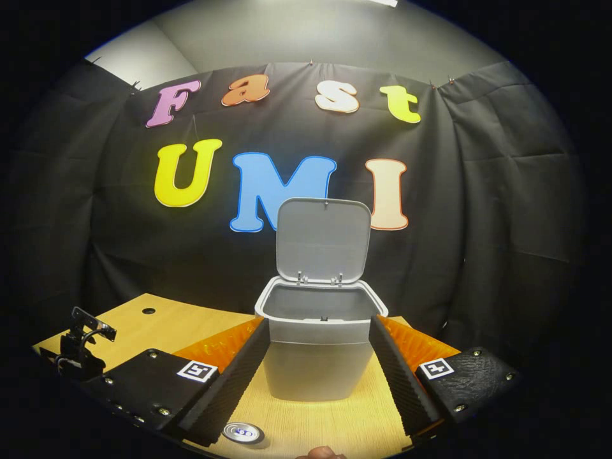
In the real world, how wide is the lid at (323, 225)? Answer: 19.6 cm
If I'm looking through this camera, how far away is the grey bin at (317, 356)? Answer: 25.3 cm
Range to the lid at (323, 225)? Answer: 41.4 cm
